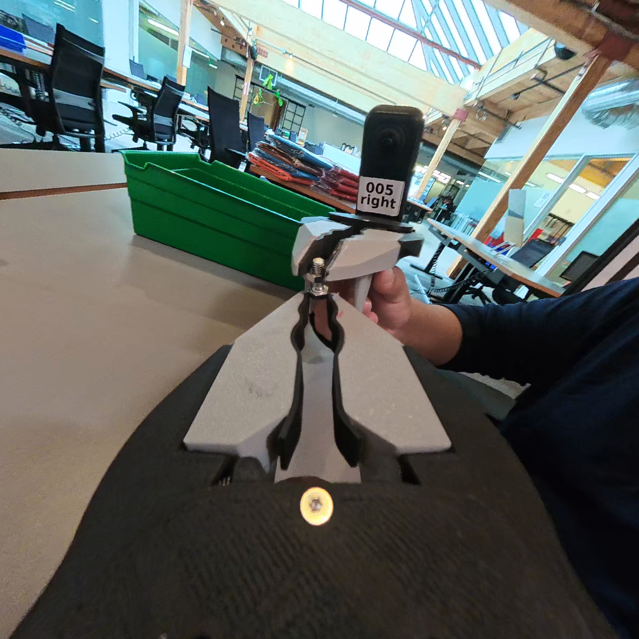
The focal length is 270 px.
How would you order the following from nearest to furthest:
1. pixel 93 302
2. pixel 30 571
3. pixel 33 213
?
1. pixel 30 571
2. pixel 93 302
3. pixel 33 213

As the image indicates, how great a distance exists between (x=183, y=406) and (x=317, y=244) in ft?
0.311

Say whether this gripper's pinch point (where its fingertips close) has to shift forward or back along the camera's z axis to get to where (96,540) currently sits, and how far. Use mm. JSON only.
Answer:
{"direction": "back", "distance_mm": 104}

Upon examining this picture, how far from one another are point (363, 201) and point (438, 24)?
7361 mm

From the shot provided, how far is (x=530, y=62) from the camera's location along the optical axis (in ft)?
12.907

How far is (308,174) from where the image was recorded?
166.1 centimetres

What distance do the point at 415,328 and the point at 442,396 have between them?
262 millimetres

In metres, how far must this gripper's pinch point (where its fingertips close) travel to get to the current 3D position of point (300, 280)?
0.257

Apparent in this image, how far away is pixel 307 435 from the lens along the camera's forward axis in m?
0.217

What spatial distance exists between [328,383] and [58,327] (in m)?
0.236

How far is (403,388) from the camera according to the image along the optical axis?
0.079 m

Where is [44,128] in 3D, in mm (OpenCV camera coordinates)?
(-2128, -1475, 2076)

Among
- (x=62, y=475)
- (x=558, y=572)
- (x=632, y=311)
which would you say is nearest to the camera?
(x=558, y=572)

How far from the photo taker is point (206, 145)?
4177 mm

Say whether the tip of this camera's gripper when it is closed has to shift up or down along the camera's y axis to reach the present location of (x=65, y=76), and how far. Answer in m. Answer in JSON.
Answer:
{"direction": "up", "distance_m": 1.769}

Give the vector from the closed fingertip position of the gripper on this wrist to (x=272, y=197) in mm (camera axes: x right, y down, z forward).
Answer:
(-91, -224, 371)

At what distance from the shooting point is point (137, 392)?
0.642 ft

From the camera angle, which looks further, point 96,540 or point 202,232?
point 202,232

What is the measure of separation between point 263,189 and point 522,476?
22.15 inches

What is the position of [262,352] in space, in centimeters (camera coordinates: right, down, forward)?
(-2.0, 1.1, 9.2)

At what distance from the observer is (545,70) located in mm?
3961

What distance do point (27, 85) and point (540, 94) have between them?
6.784m

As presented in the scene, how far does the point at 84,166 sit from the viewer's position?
0.525m

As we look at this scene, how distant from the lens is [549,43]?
11.641 ft

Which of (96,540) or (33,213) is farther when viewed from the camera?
(33,213)

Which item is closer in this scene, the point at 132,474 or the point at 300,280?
the point at 132,474

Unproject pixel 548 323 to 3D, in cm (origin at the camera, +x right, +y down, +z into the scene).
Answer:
(28.8, 0.6, 33.8)
